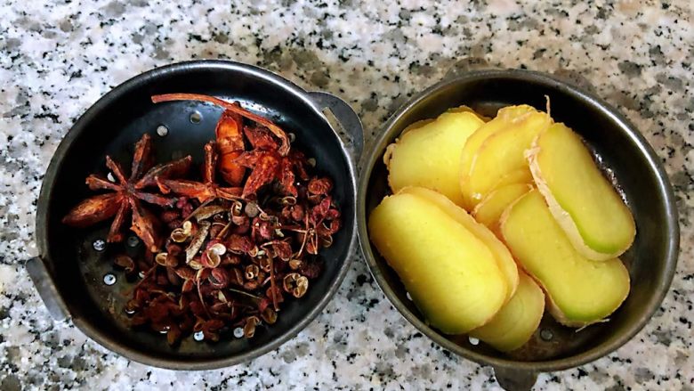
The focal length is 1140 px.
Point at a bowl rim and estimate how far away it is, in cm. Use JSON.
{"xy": [80, 129], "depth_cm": 27.3}
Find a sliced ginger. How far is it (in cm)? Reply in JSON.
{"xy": [438, 263], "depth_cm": 25.8}
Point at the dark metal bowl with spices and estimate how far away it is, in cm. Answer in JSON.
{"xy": [197, 214], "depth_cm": 27.5}
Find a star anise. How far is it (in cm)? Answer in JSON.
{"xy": [128, 196], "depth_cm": 27.6}
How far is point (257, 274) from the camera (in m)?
0.273
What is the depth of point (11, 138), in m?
0.296
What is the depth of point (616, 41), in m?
0.306
